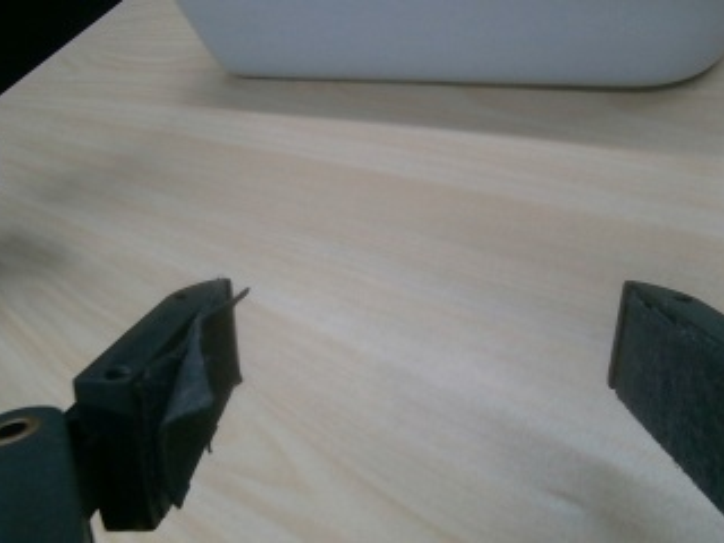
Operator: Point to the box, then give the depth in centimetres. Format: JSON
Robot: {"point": [464, 39], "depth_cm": 22}
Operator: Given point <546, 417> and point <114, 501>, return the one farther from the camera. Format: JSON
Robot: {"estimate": "point <546, 417>"}
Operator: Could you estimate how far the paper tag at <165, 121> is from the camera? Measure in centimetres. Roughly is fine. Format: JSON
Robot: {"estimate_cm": null}
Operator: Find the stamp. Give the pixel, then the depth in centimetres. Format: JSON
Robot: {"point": null, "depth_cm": null}
